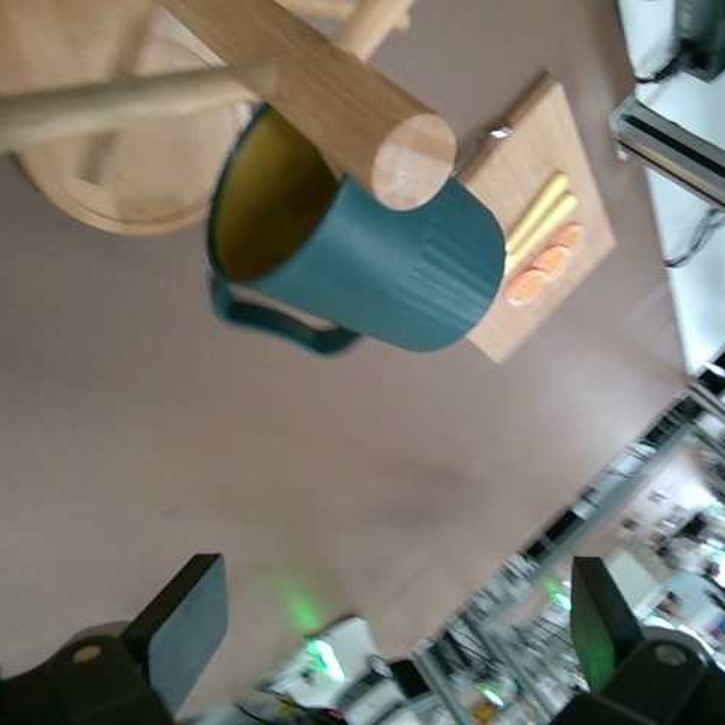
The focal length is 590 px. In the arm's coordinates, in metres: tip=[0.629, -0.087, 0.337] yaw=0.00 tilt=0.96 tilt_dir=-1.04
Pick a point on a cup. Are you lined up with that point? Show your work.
Cup: at (388, 280)
Spot straight below the gripper: (70, 124)
Gap right in the picture ≈ 0.047 m
Gap up in the picture ≈ 0.042 m, ignoring height (the point only appears below the landing spot because of the viewpoint)
Picture right, in the arm's axes = (cos(yaw), sin(yaw)) = (cos(0.00), sin(0.00)) = (1.000, 0.000)
Picture up, in the arm's axes = (-sin(yaw), cos(yaw)) = (0.000, 1.000)
Move = gap right × picture right + gap up × picture up = 0.047 × (1.000, 0.000) + 0.042 × (0.000, 1.000) = (0.047, 0.042) m
Goal = tip + move = (0.629, -0.087) + (0.047, 0.042) = (0.676, -0.045) m
Length of the move = √(0.047² + 0.042²) = 0.063 m
Lined up (within 0.02 m)? 0.063 ≥ 0.02, so no
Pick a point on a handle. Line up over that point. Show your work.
Handle: at (240, 313)
Spot straight below the gripper: (70, 124)
Gap right in the picture ≈ 0.010 m
Gap up in the picture ≈ 0.014 m, ignoring height (the point only appears below the landing spot because of the viewpoint)
Picture right, in the arm's axes = (cos(yaw), sin(yaw)) = (cos(0.00), sin(0.00)) = (1.000, 0.000)
Picture up, in the arm's axes = (-sin(yaw), cos(yaw)) = (0.000, 1.000)
Move = gap right × picture right + gap up × picture up = 0.010 × (1.000, 0.000) + 0.014 × (0.000, 1.000) = (0.010, 0.014) m
Goal = tip + move = (0.629, -0.087) + (0.010, 0.014) = (0.639, -0.073) m
Length of the move = √(0.010² + 0.014²) = 0.017 m
Lined up to begin with (within 0.02 m)? 0.017 < 0.02, so yes
